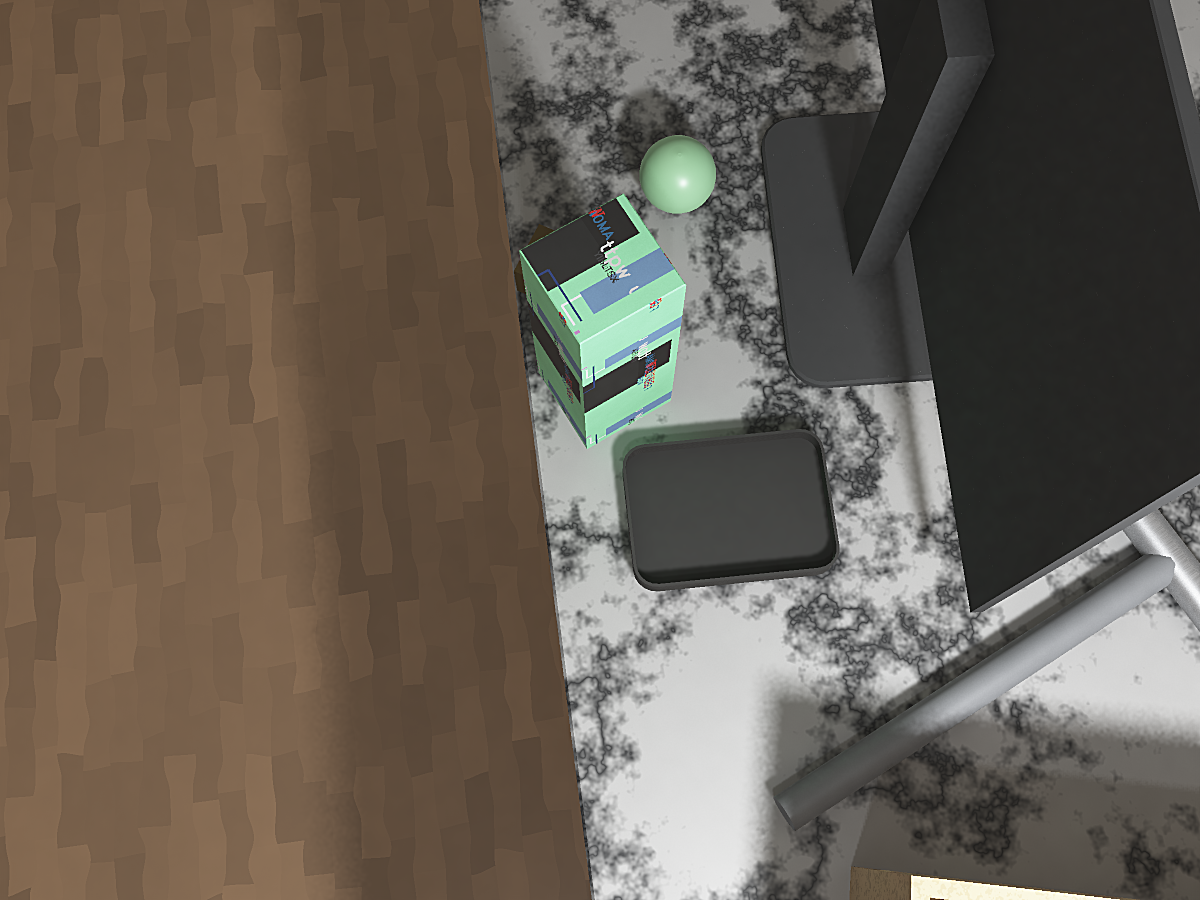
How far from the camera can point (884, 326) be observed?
2.950 ft

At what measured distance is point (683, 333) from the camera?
91.0cm

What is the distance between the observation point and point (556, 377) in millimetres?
836

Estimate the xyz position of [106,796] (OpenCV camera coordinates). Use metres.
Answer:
(-0.632, 0.443, 1.584)

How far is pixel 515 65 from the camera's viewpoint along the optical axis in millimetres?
978

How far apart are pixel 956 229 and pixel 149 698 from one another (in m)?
1.274

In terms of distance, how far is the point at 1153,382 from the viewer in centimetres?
50.3

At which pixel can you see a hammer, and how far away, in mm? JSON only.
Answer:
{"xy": [1005, 669], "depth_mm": 811}

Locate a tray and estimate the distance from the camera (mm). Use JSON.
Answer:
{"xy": [729, 510], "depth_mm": 867}

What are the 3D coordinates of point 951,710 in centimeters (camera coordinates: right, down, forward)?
(22.8, 16.9, 80.3)

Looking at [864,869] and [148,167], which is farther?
[148,167]

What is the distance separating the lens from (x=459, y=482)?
1702 mm

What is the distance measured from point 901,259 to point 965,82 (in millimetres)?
247

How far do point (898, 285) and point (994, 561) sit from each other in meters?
0.266

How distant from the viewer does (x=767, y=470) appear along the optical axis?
0.875 metres

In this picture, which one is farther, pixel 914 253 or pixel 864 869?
pixel 914 253

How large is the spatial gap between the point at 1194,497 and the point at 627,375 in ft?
1.366

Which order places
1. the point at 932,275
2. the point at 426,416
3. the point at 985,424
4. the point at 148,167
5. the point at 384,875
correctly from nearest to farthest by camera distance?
the point at 985,424 → the point at 932,275 → the point at 384,875 → the point at 426,416 → the point at 148,167

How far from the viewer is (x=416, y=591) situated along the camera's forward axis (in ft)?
5.441
